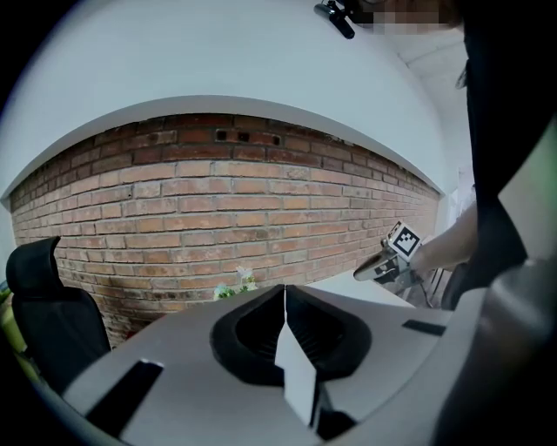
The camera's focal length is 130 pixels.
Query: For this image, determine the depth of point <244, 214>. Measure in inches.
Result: Point <244, 214> sits about 18.1 inches away.
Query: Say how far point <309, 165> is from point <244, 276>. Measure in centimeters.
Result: My estimate is 48.7 centimeters.
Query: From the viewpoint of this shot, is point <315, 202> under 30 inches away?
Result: Yes.
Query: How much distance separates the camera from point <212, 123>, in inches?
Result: 14.1 inches, roughly.
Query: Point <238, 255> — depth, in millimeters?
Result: Around 478 millimeters.
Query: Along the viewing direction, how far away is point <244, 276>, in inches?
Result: The camera is 15.7 inches from point <244, 276>.
